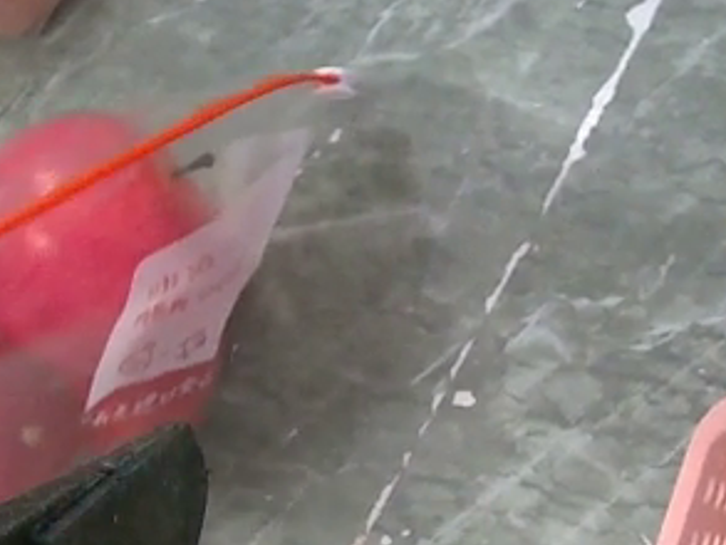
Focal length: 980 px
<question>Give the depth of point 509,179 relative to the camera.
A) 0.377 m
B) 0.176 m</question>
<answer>A) 0.377 m</answer>
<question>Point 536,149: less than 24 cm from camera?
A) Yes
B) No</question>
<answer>B) No</answer>
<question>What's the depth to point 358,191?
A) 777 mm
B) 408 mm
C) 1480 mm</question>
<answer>B) 408 mm</answer>
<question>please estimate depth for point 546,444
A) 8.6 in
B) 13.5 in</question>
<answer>B) 13.5 in</answer>
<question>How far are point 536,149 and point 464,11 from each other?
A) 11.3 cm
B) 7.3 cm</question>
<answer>B) 7.3 cm</answer>
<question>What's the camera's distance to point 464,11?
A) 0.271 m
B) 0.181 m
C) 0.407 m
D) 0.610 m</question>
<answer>C) 0.407 m</answer>
